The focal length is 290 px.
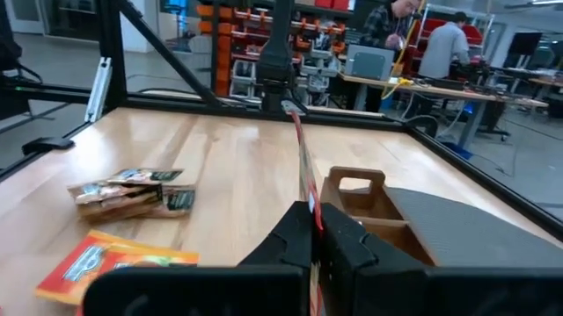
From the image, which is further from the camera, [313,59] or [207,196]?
[313,59]

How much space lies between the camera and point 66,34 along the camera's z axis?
4.174 metres

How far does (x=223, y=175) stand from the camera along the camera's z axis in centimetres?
42.5

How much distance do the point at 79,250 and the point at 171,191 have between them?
127mm

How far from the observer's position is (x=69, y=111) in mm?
2736

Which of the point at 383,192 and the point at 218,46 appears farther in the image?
the point at 218,46

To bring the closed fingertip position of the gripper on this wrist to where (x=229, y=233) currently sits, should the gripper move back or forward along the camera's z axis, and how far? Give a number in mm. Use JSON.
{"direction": "forward", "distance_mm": 201}

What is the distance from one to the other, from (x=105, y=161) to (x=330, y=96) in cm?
199.8

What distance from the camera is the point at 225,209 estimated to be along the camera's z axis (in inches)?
13.82

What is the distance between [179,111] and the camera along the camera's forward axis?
66.0 centimetres

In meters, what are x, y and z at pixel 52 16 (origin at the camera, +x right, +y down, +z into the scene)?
(-3.295, -2.051, 4.050)

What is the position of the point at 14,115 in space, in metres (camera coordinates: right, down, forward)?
(-2.252, -0.371, 2.379)

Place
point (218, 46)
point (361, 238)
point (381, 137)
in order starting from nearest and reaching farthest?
1. point (361, 238)
2. point (381, 137)
3. point (218, 46)

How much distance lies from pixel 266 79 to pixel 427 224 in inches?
18.32

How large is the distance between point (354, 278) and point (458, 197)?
48.1 cm

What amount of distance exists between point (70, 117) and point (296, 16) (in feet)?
7.261

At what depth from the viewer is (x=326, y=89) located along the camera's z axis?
218.2 centimetres

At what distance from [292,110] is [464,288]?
67.2 cm

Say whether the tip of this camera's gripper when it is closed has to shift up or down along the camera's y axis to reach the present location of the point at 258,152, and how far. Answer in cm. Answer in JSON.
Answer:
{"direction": "up", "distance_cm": 3.2}

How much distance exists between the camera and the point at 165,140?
1.672ft

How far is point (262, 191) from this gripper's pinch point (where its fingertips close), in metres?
0.293

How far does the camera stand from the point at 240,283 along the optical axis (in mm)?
36

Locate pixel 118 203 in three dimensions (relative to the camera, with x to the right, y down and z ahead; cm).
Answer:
(-17.2, 4.5, 29.6)

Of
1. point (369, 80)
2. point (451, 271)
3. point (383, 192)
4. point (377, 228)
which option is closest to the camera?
point (451, 271)

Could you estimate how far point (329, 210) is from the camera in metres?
0.094

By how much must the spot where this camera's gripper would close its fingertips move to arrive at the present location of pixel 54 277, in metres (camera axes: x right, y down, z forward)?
(-0.181, 0.070, 0.103)

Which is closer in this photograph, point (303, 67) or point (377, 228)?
point (377, 228)
